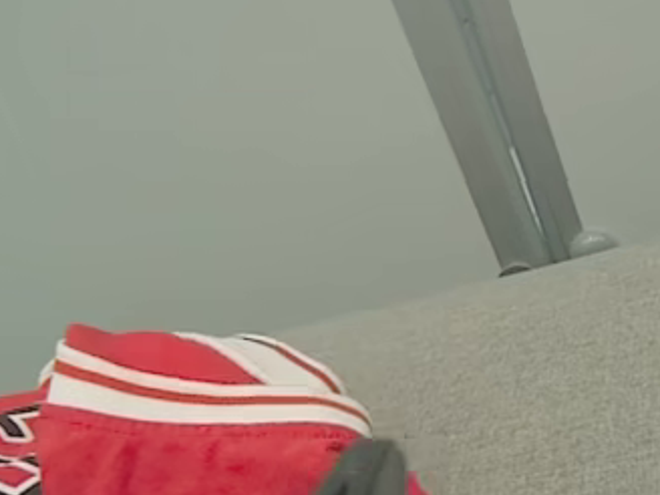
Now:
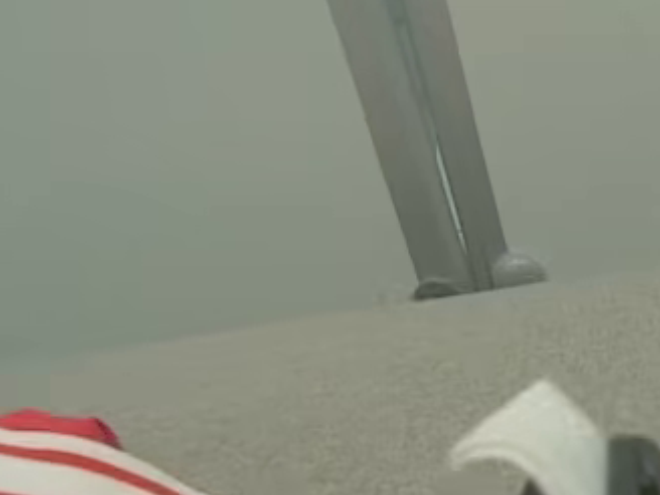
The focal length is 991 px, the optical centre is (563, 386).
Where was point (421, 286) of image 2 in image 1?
[505, 269]
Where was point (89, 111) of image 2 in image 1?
[181, 135]
